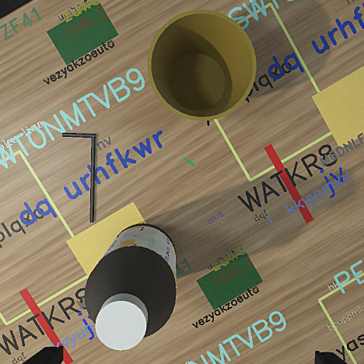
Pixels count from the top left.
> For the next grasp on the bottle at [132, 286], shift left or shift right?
Hmm, left.
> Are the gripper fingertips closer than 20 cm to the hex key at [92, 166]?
no
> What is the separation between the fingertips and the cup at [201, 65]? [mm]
I'd put it at 300 mm.
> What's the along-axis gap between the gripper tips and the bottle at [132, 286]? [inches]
4.3 in ahead.
